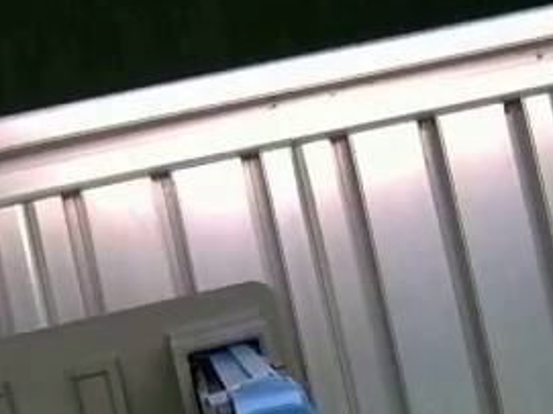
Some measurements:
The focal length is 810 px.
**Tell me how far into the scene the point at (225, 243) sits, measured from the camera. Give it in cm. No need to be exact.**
Depth: 35 centimetres.

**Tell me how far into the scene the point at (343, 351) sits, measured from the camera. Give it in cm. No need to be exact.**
Depth: 35 centimetres.

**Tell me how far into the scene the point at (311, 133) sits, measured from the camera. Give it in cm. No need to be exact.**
Depth: 36 centimetres.

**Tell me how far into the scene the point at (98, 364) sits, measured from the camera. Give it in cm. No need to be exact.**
Depth: 32 centimetres.

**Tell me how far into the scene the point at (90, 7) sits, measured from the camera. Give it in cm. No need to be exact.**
Depth: 115 centimetres.

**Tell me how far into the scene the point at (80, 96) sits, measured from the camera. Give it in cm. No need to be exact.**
Depth: 114 centimetres.

